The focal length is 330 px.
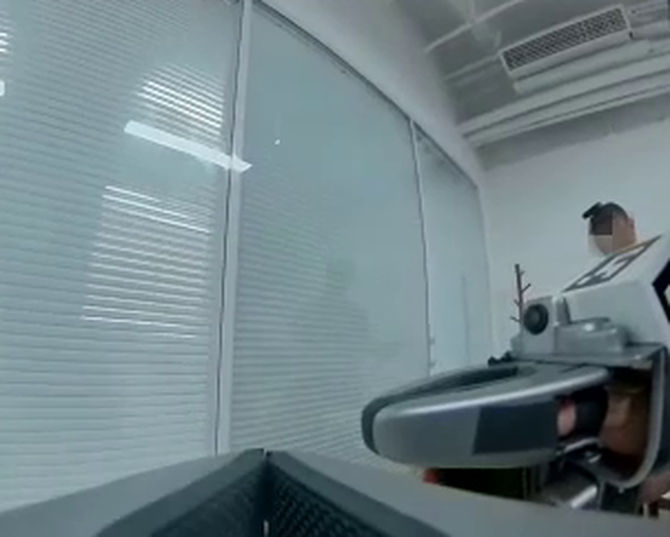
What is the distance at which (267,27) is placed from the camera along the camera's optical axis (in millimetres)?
1079

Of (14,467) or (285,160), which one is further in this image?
(285,160)

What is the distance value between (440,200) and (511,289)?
3.334 feet

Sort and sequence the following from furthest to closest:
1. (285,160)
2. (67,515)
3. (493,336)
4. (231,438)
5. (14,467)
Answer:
1. (493,336)
2. (285,160)
3. (231,438)
4. (14,467)
5. (67,515)

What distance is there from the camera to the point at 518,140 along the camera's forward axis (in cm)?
268.1

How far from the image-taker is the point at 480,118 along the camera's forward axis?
2.45 m

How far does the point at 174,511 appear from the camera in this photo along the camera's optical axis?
0.06m

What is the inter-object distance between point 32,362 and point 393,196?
1430 mm

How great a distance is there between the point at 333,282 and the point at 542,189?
2.26 metres

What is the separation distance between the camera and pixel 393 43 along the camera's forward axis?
1.90 m

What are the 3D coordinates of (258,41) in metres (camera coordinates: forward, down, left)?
(1.027, -0.799, 0.233)

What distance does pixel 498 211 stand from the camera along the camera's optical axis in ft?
8.61

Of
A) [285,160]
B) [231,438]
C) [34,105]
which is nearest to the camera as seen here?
[34,105]

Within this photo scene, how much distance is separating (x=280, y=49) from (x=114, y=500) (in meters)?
1.36

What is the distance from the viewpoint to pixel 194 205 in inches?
30.00

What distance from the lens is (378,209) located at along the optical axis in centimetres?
139.3

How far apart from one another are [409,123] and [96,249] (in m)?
1.71

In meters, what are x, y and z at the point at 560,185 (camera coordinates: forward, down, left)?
(2.448, -0.646, -1.763)

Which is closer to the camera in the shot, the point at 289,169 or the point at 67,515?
the point at 67,515

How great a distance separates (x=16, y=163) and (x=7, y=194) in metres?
0.07

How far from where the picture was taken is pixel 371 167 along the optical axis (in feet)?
4.63

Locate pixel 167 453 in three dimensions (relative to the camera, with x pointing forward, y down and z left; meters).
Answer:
(0.615, 0.417, 0.358)

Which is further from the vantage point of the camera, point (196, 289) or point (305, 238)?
point (305, 238)
